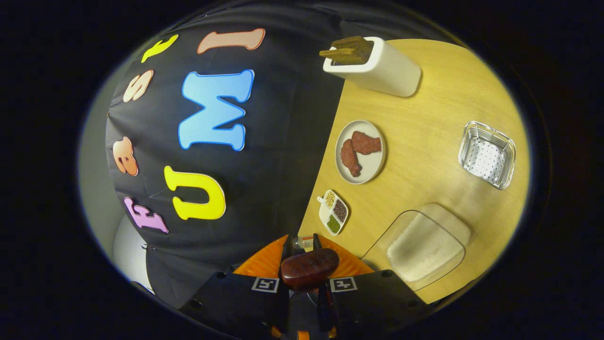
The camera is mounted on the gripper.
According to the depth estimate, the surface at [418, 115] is 24 centimetres from the camera.
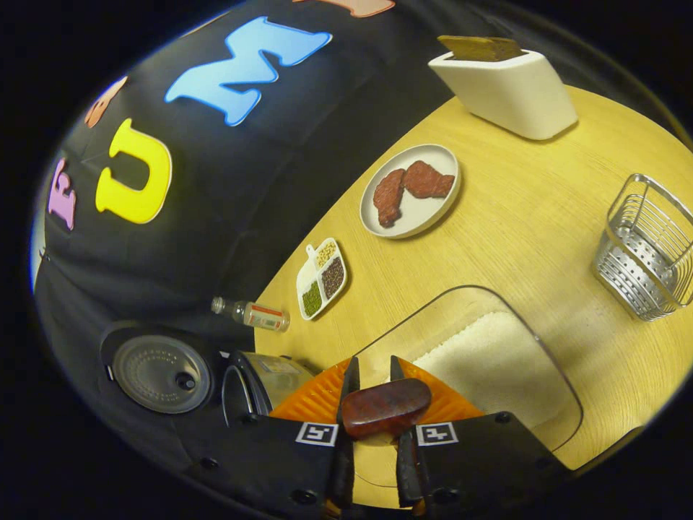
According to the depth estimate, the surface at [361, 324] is 36 centimetres from the camera.
